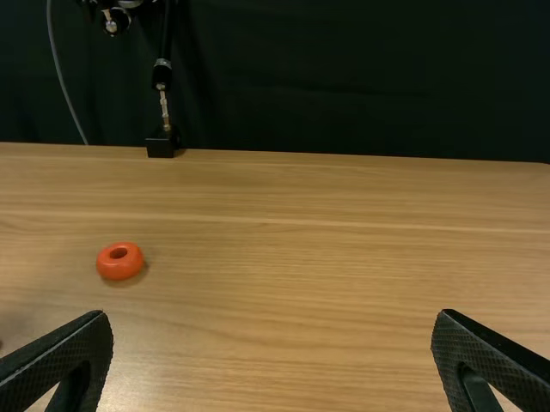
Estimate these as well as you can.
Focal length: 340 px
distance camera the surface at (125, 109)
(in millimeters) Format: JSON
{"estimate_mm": 698}
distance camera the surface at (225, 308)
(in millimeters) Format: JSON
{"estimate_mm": 297}
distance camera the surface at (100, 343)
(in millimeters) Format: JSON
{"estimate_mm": 90}
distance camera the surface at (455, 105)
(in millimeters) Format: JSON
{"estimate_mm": 637}
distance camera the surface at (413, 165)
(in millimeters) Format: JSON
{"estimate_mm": 576}
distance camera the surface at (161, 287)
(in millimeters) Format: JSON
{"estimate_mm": 318}
